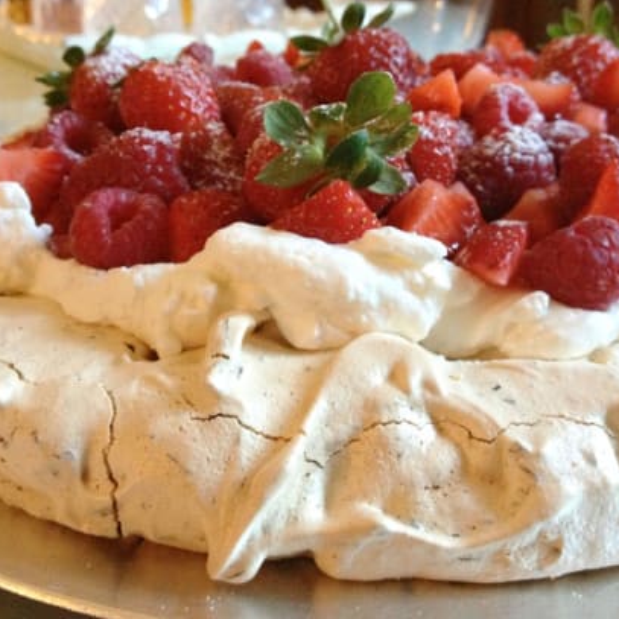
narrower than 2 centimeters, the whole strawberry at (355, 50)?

no

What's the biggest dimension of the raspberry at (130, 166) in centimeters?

approx. 2.7 centimeters

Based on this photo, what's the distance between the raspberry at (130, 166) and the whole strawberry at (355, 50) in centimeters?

approx. 6.7 centimeters

